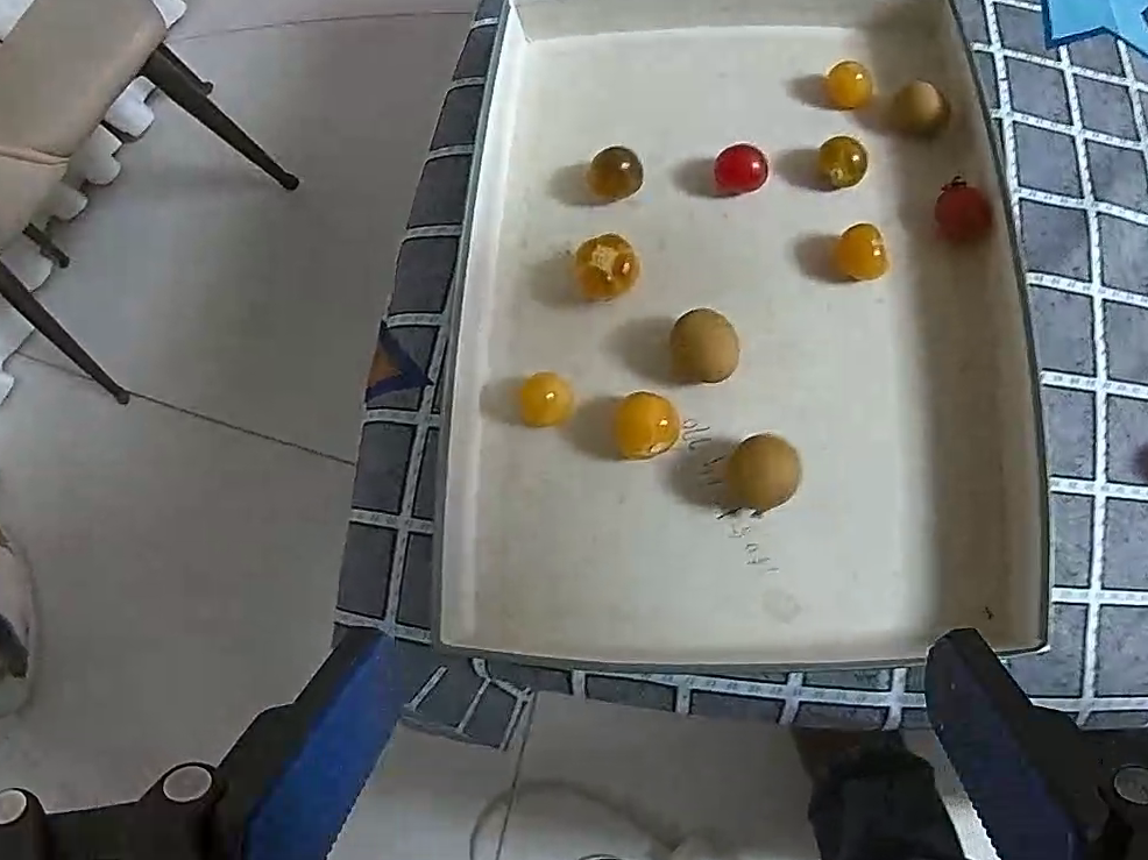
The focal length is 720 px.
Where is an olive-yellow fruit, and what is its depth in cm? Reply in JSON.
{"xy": [703, 342], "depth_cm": 25.2}
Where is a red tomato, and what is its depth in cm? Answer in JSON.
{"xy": [743, 169], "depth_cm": 27.1}
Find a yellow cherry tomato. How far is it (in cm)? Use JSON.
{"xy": [645, 416], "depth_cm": 25.1}
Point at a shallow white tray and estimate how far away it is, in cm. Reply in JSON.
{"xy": [898, 384], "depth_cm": 26.5}
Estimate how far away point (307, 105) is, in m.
1.02
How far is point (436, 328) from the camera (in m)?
0.29
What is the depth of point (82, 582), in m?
0.90
